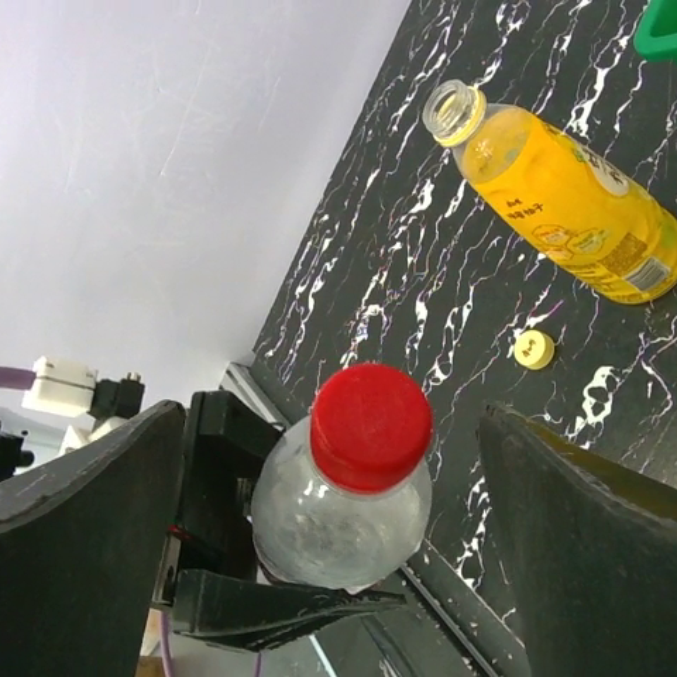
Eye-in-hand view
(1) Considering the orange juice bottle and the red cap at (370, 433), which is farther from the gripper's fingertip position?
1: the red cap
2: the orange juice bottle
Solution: 2
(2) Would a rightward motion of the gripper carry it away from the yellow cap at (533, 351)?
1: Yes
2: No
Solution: 2
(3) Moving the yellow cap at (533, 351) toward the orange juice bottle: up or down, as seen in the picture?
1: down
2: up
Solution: 2
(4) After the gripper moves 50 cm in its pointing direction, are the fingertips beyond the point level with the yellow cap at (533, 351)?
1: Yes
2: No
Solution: 1
